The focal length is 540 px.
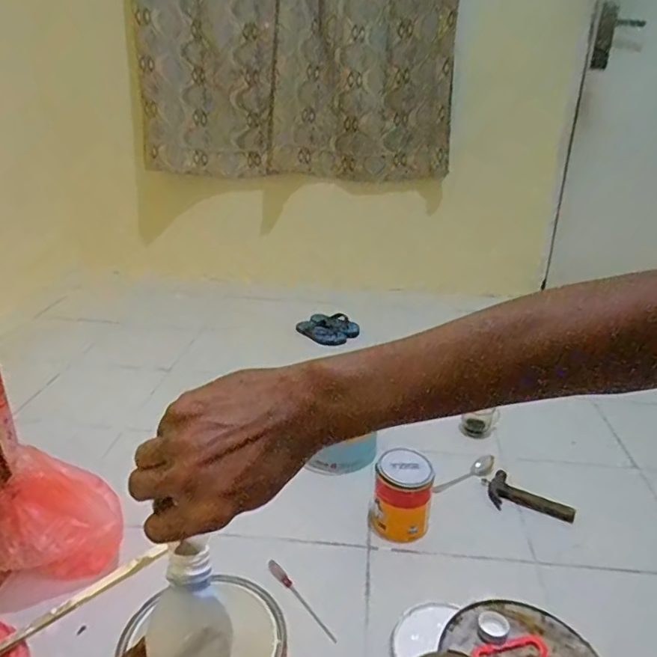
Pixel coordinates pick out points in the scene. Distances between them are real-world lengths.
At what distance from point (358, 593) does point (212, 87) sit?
1761 mm

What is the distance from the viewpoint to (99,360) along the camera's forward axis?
1.548 metres

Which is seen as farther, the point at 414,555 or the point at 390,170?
the point at 390,170

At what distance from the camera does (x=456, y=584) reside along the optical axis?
0.940m

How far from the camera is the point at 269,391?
0.328 metres

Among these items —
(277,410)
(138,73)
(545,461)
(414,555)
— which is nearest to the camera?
(277,410)

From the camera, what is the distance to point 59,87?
6.463ft

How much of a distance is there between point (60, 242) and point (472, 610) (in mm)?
2050

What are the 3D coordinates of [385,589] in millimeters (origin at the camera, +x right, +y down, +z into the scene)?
(98, 445, 918)

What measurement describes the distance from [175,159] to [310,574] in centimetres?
164.9

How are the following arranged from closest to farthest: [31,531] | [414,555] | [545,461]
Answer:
[31,531] < [414,555] < [545,461]

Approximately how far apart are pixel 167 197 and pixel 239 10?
0.722 metres

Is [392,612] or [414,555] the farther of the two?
[414,555]

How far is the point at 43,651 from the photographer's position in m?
0.836

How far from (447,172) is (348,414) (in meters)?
1.889

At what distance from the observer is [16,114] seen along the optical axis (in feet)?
6.422

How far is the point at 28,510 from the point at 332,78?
169.8cm

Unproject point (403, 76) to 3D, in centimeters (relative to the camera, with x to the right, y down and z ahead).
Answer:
(26.5, -88.7, 189.5)

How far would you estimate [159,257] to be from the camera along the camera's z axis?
221.0 cm

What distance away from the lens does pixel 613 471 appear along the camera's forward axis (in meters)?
1.189

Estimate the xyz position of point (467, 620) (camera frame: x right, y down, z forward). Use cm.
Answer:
(15.5, 32.5, 59.9)

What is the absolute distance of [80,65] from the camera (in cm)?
195.7

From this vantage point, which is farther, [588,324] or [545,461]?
[545,461]
